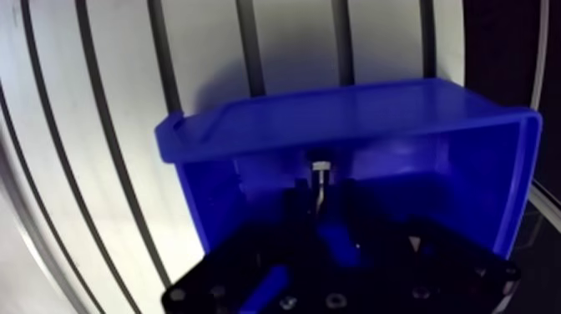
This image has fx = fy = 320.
Question: Tell me the distance between the spot at pixel (240, 166) and the spot at pixel (20, 123).
A) 82mm B) 175mm
Answer: B) 175mm

Question: From where this photo was taken, how far away is the spot at pixel (105, 246)?
A) 1072mm B) 242mm C) 509mm D) 115mm
Answer: B) 242mm

Question: Please compare the spot at pixel (240, 166) and the spot at pixel (186, 27) and say which is nearer to the camera.
A) the spot at pixel (186, 27) B) the spot at pixel (240, 166)
Answer: A) the spot at pixel (186, 27)

Question: I'd like the distance from the camera to the spot at pixel (330, 32).
A) 76mm B) 159mm
Answer: B) 159mm

Question: Tell me how far into the scene the spot at pixel (137, 77) sits, measured from the camera.
A) 38mm B) 174mm C) 82mm
Answer: B) 174mm

Question: What's the z-distance of the spot at pixel (223, 217) from the camera?
A) 95mm B) 186mm
Answer: B) 186mm

